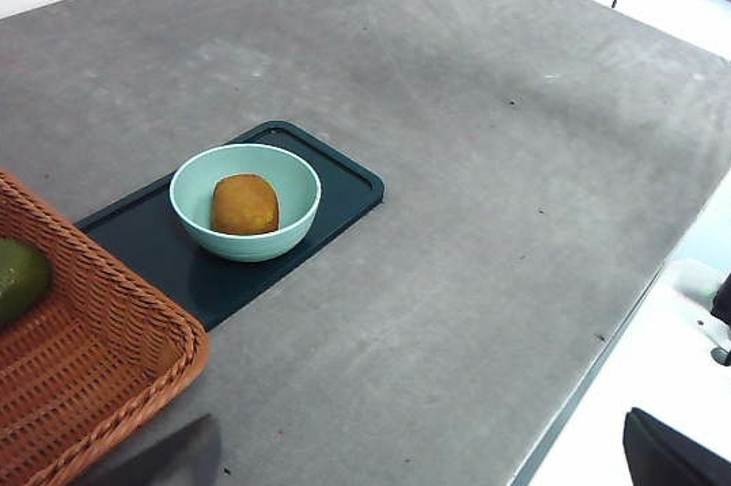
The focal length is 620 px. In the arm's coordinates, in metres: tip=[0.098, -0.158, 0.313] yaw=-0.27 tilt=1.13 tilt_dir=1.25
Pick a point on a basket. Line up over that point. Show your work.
Basket: at (102, 349)
Going straight down, the gripper lands: below the picture
Gap right in the picture ≈ -0.209 m
Gap up in the picture ≈ 0.214 m
Picture right, in the arm's axes = (cos(yaw), sin(yaw)) = (cos(-0.27), sin(-0.27)) = (0.964, -0.267)
Picture up, in the arm's axes = (-sin(yaw), cos(yaw)) = (0.267, 0.964)
Move = gap right * picture right + gap up * picture up = -0.209 * (0.964, -0.267) + 0.214 * (0.267, 0.964) = (-0.144, 0.262) m
Goal = tip + move = (0.098, -0.158) + (-0.144, 0.262) = (-0.046, 0.104) m
Length of the move = sqrt((-0.144)^2 + 0.262^2) = 0.299 m
Already lined up (within 0.02 m)? 0.299 >= 0.02, so no
